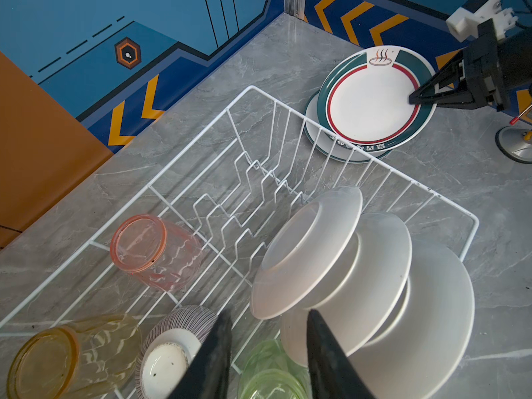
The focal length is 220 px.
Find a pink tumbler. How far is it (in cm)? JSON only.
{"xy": [156, 251], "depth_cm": 24.6}
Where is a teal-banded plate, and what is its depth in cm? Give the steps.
Pixel: (364, 108)
Endpoints: (335, 67), (425, 124)
Apparent size = √((425 - 335)² + (124 - 67)²) = 107 px
Actual size ≈ 17.5 cm
Distance = focal length × actual size / apparent size = 220 × 17.5 / 107 = 36.0 cm
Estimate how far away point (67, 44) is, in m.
0.325
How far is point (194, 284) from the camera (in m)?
0.319
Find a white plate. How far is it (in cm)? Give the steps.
Pixel: (309, 243)
Endpoints: (255, 317), (351, 186)
Apparent size = √((351 - 255)² + (317 - 186)²) = 162 px
Actual size ≈ 16.3 cm
Distance = focal length × actual size / apparent size = 220 × 16.3 / 162 = 22.1 cm
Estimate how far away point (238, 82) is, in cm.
50.3
